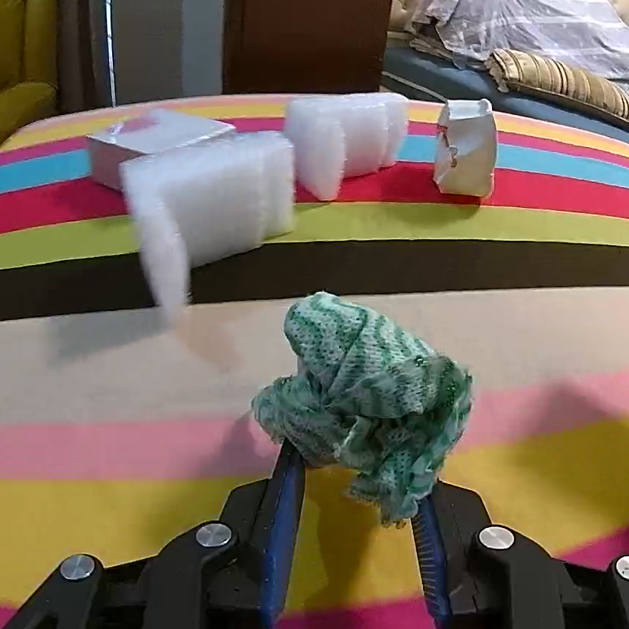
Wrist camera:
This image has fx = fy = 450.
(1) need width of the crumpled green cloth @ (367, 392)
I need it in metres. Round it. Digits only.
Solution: 0.04
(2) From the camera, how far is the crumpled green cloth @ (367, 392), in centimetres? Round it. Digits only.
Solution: 10
